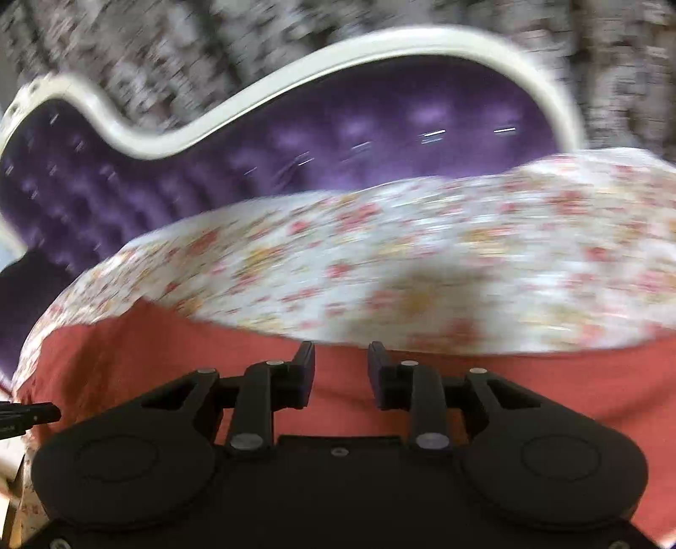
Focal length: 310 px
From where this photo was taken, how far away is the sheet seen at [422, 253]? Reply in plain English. Estimated at 29.4 cm.
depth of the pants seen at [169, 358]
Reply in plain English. I'd say 28.5 cm.
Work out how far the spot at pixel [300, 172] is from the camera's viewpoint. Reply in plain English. Around 44.1 cm.
